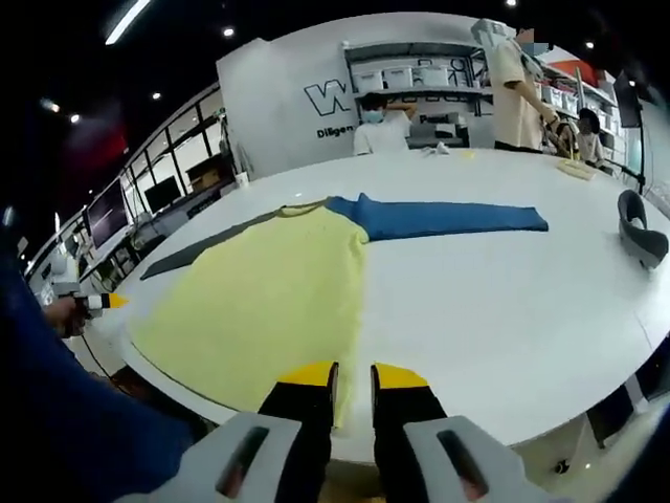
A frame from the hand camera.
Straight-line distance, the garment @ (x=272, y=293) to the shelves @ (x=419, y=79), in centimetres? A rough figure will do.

245 cm.

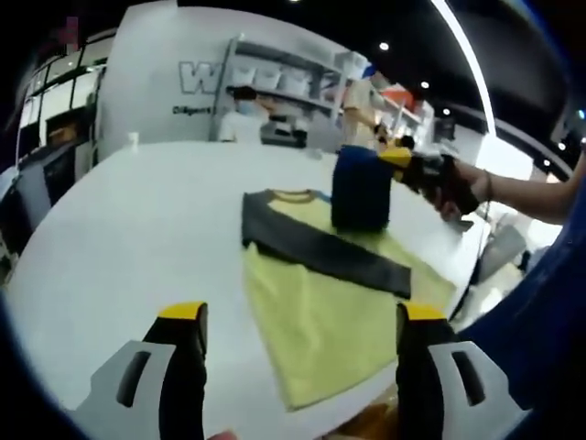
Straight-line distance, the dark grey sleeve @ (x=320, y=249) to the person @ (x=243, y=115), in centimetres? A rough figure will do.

168 cm.

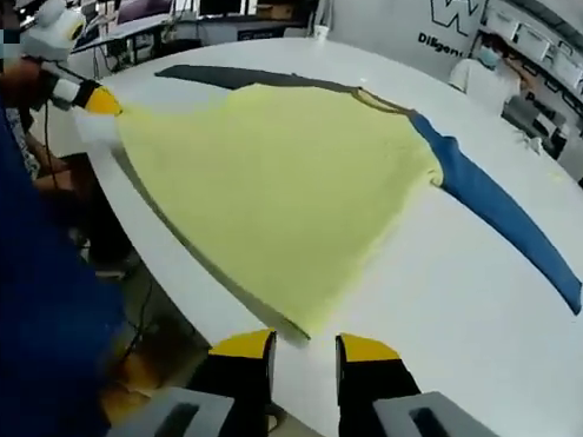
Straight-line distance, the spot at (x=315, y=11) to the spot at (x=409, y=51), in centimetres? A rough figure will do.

111 cm.

